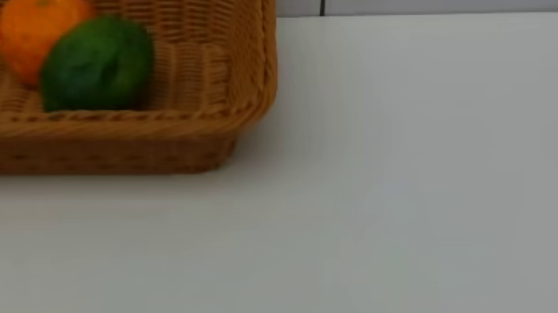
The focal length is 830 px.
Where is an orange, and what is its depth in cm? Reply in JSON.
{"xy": [45, 11], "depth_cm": 57.6}
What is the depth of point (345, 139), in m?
0.573
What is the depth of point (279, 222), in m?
0.520
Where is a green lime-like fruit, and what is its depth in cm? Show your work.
Pixel: (100, 66)
Edges: (43, 64), (153, 61)
Size in pixels = √((153 − 43)² + (64 − 61)²) = 110 px
Actual size ≈ 7.1 cm
Depth = focal length × actual size / size in pixels = 830 × 7.1 / 110 = 53.6 cm
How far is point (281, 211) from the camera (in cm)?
52.6
